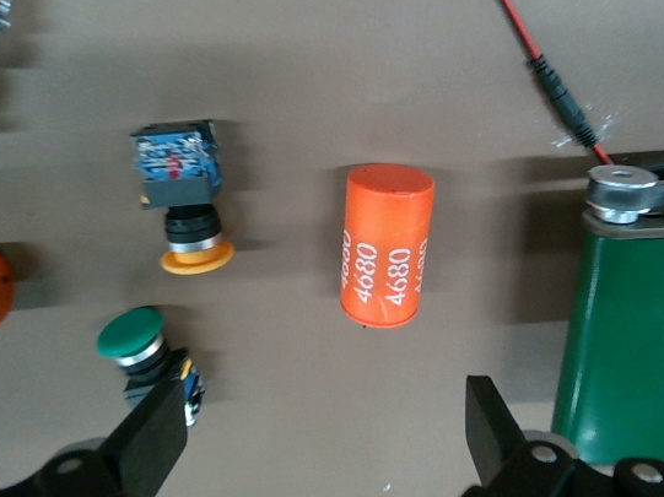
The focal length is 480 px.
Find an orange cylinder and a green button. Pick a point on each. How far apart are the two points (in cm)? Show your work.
Orange cylinder: pixel (388, 196), depth ≈ 23.2 cm
Green button: pixel (129, 331), depth ≈ 28.1 cm
Difference in the image plane ≈ 17.0 cm
Depth difference = 28.1 - 23.2 = 4.9 cm
Distance = sqrt(difference in the image plane^2 + depth difference^2) = sqrt(17.0^2 + 4.9^2) = 17.7 cm
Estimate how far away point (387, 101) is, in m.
0.257
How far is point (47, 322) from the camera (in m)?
0.302
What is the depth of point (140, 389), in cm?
29.0
